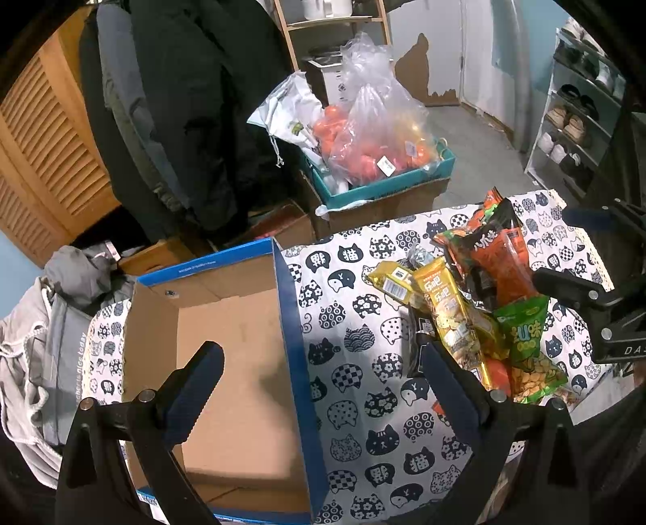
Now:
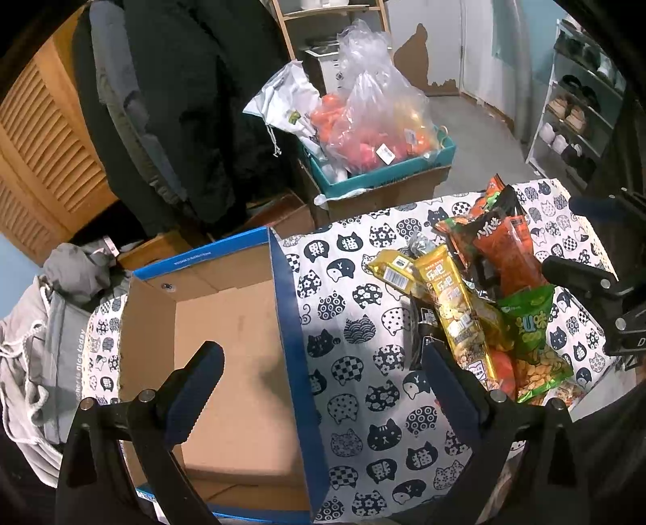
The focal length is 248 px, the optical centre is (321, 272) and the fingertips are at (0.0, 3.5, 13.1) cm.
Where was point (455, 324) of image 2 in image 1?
[452, 333]
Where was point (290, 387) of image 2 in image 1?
[293, 393]
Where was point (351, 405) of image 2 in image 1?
[351, 411]
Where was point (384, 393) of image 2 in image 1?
[382, 400]
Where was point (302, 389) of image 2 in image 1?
[303, 396]
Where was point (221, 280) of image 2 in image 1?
[224, 288]
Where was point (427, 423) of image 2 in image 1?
[424, 428]
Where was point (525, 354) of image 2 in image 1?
[520, 362]
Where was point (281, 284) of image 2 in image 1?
[283, 294]
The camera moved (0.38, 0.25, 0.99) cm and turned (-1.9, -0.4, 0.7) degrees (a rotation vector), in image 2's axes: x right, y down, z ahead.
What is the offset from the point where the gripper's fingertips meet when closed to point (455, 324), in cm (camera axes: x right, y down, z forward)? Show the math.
Match in image 1: (452, 333)
Lens distortion: too large to triangulate
Depth by eye ≈ 23.4 cm
Right of the camera ≈ 14.4 cm
Down from the camera ≈ 5.6 cm
Offset = (right, down, depth) - fingertips = (14.4, 5.6, 23.4) - (0.0, 3.5, 13.1) = (14.4, 2.1, 10.3) cm
Is that point where the fingertips would close? no
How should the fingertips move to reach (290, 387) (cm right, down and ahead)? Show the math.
Match in image 1: (293, 393)
Lens distortion: small
Without the rotation = (293, 393) rotated by (1.9, 0.4, -0.7) degrees = (297, 383)
Parallax in x = 297 - 290 = 7 px, too small to triangulate
Depth by eye ≈ 18.6 cm
Right of the camera ≈ -2.5 cm
Down from the camera ≈ 9.5 cm
Offset = (right, down, depth) - fingertips = (-2.5, 9.5, 18.6) - (0.0, 3.5, 13.1) = (-2.5, 6.0, 5.5) cm
Is that point where the fingertips would close? no
